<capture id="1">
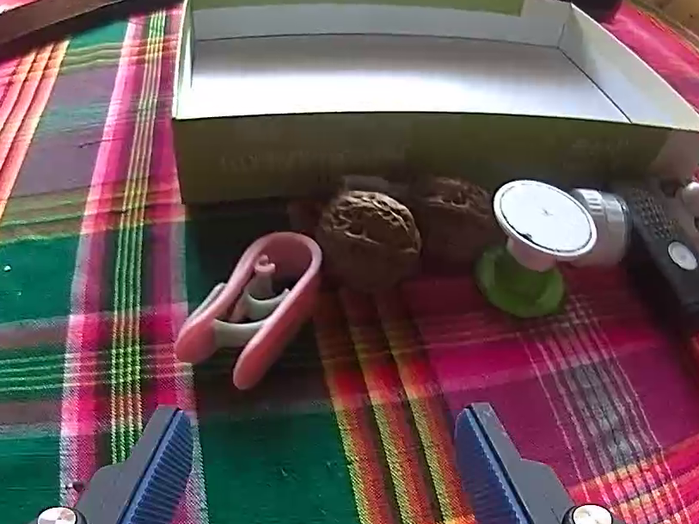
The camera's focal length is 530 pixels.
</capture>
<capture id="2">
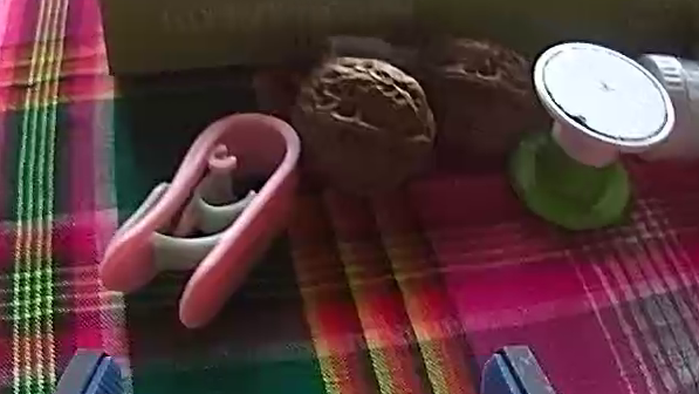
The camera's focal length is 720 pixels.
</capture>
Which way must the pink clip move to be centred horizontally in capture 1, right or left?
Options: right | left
right
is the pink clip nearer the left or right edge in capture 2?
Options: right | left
left
